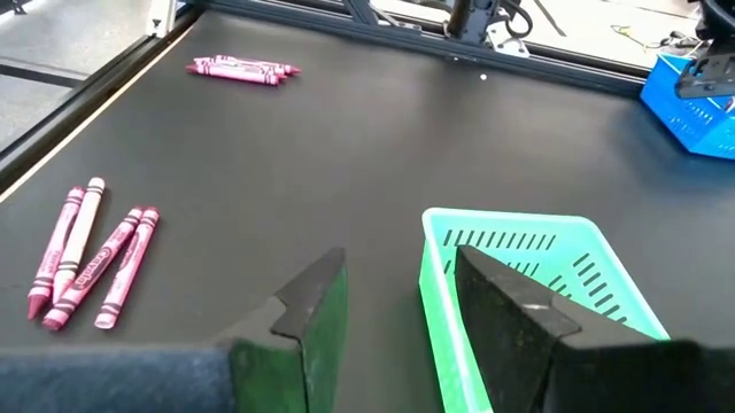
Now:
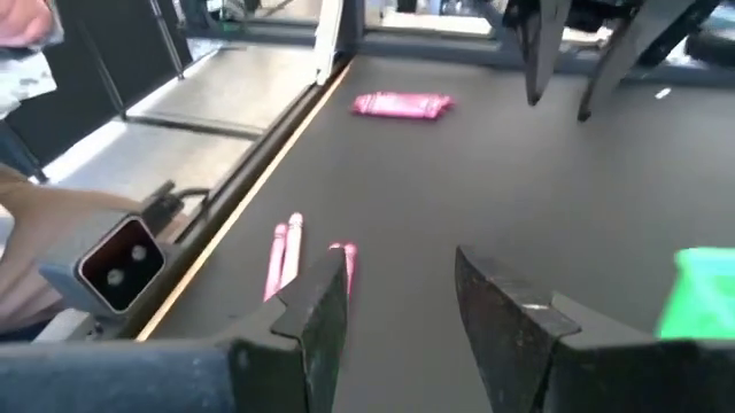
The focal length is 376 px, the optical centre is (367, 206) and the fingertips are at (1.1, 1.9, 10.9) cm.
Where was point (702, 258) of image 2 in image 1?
[439, 216]
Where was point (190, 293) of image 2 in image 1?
out of view
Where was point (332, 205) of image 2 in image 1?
[144, 170]
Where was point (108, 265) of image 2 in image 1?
out of view
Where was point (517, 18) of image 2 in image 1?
out of view
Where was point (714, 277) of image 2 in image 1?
[448, 231]
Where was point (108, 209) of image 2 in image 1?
out of view
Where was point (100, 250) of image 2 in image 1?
out of view
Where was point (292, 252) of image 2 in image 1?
[84, 218]
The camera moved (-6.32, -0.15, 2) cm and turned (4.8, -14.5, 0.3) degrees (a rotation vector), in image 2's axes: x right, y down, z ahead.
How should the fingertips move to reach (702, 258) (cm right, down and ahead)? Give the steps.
In image 1: (439, 216)
Lens distortion: small
With the camera's turn undone = (439, 216) rotated by (-4.8, 14.5, -0.3) degrees = (546, 249)
Shift in x = 546 − 702 = -156 px
Pixels from centre = 546 − 367 = 179 px
Depth = (focal length × move right − pixels from centre × move ahead) / shift = (376 × (-6.32) − 179 × 2) / (-156) = (-2376.32 − 358) / (-156) = -2734.32 / (-156) = 17.5 cm
Right of the camera ≈ 15.8 cm
Down from the camera ≈ 2.5 cm
From the fingertips = (right, down, depth) − fingertips = (15.8, 2.5, 17.5) − (1.1, 1.9, 10.9) = (14.7, 0.6, 6.6) cm
Is that point where the fingertips would close? no
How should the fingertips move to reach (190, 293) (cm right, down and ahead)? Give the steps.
In image 1: out of view, so can't triangulate
Depth ≈ 23.1 cm
Right of the camera = (x − centre x) × depth / focal length = (190 − 367) × 23.1 / 376 = -10.9 cm
Down from the camera = (y − centre y) × depth / focal length = (293 − 206) × 23.1 / 376 = 5.3 cm
From the fingertips = (right, down, depth) − fingertips = (-10.9, 5.3, 23.1) − (1.1, 1.9, 10.9) = (-12.0, 3.4, 12.2) cm
Is that point where the fingertips would close? no
